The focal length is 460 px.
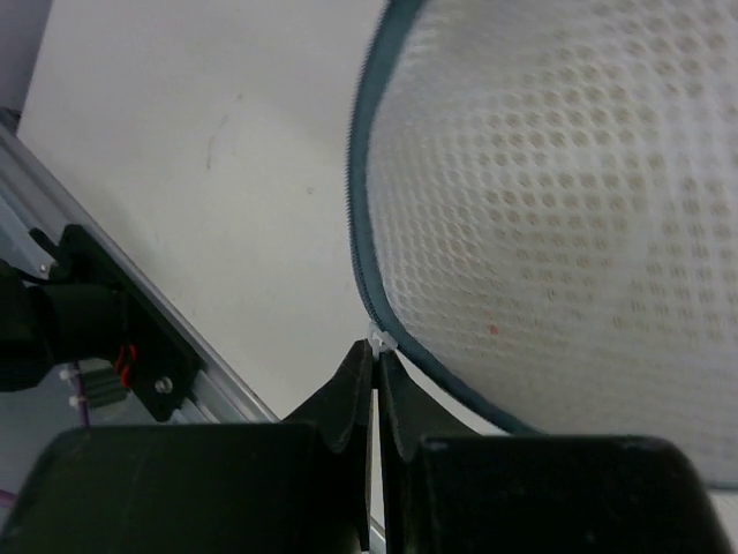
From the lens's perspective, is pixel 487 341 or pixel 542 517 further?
pixel 487 341

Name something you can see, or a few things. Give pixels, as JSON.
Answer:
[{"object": "laundry bag", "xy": [554, 221]}]

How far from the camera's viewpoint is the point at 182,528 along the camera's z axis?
0.030 m

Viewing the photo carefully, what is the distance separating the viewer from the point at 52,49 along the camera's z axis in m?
0.435

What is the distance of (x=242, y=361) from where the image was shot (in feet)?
1.107

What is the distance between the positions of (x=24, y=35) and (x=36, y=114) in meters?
0.082

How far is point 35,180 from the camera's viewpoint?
1.501 ft

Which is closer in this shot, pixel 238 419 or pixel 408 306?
pixel 408 306

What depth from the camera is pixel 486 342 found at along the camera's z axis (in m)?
0.130

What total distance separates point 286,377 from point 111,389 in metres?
0.202

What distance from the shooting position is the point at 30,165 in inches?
18.13

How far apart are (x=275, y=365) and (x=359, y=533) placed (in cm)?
26.6

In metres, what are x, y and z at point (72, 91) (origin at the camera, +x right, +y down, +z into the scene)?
(-0.290, -0.182, 0.424)

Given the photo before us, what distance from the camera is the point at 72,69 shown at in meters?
0.422

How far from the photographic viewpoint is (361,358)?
0.126m

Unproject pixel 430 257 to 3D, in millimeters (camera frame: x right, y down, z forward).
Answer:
(15, -7, 126)

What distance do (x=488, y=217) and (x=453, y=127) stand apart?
0.026m

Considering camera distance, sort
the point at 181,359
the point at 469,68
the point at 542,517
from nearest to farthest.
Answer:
the point at 542,517
the point at 469,68
the point at 181,359
